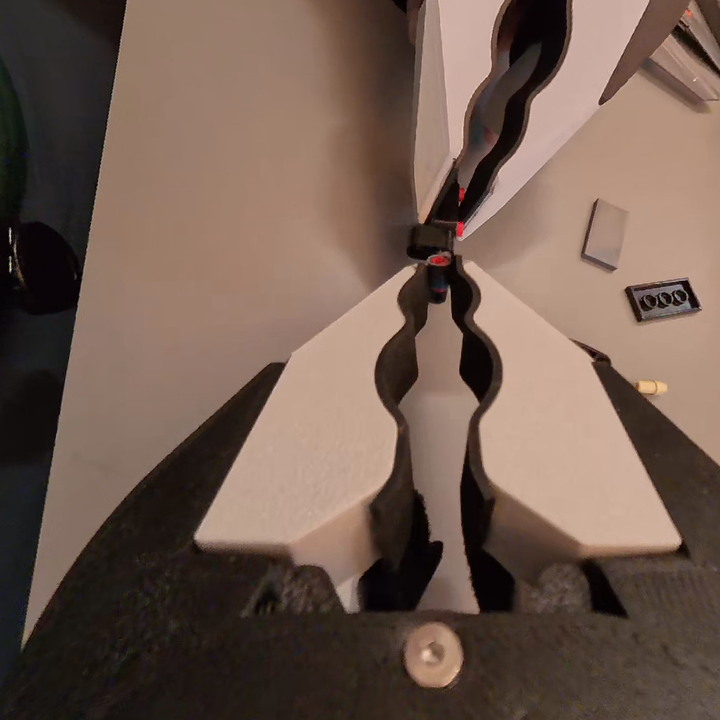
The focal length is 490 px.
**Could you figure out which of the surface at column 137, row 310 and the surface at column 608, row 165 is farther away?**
the surface at column 608, row 165

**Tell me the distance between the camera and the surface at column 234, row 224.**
about 18.7 cm

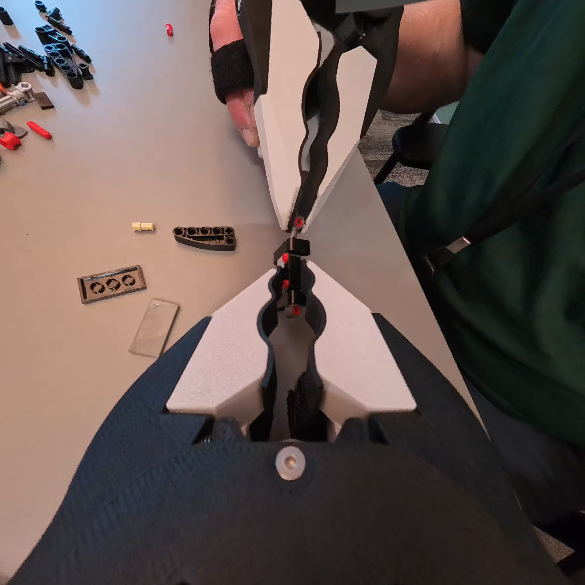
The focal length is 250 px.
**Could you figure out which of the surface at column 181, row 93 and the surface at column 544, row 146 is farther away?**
the surface at column 181, row 93

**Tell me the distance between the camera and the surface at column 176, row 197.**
about 17.8 cm

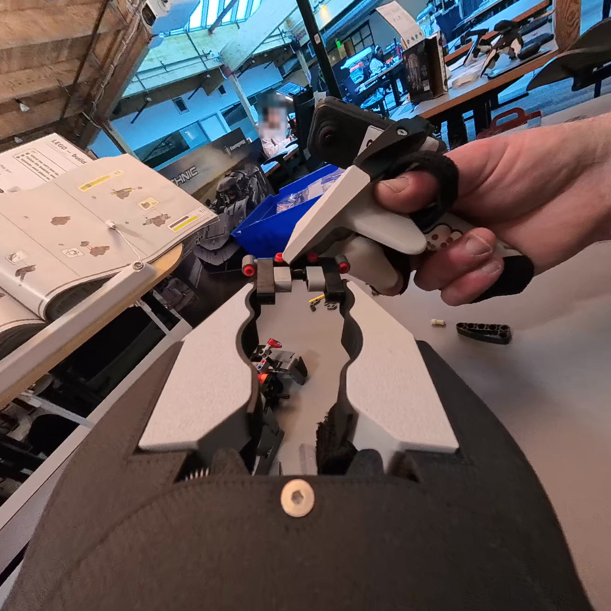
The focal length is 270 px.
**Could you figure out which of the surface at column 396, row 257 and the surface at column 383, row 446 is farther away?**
the surface at column 396, row 257

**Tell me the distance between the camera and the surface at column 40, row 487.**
about 38.6 cm

